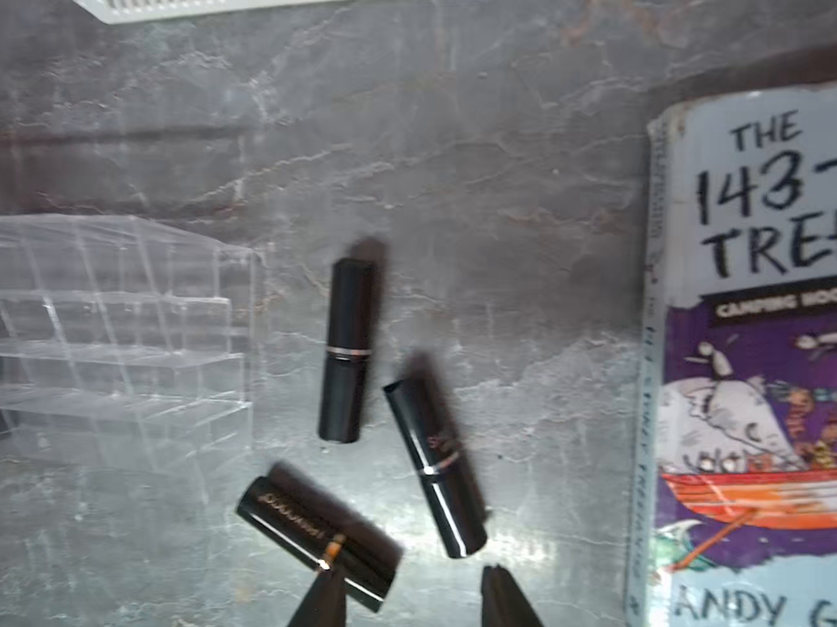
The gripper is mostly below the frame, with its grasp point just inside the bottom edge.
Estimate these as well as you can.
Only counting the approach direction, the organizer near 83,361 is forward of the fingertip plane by 145 millimetres.
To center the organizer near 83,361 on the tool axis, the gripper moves 177 millimetres left and 25 millimetres down.
